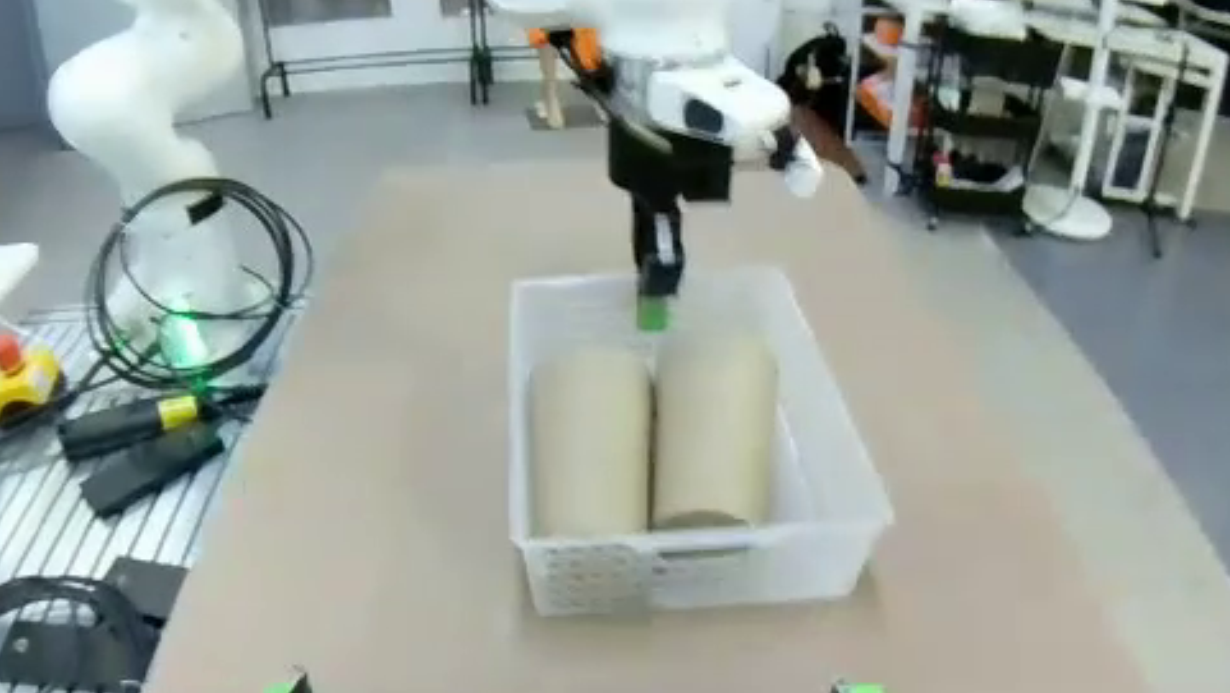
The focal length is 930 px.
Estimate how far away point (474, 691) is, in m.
0.50
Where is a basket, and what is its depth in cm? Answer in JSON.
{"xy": [806, 556], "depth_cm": 51.1}
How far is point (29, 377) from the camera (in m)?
0.92
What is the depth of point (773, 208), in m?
0.98
